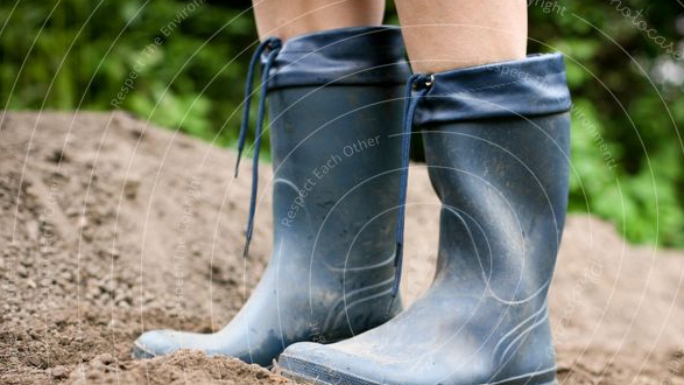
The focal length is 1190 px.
> Do you think the boot drawstring at pixel (402, 191) or the boot cuff at pixel (496, 91) is bigger in real life?
The boot drawstring is bigger.
> Along whichever side is longest, how long is the dangling bootlace at pixel (267, 61)? No need to be exact.
It measures roughly 20 centimetres.
> From the camera, how far is the boot drawstring at pixel (402, 191)? No need to be exact.
The boot drawstring at pixel (402, 191) sits about 99 centimetres away.
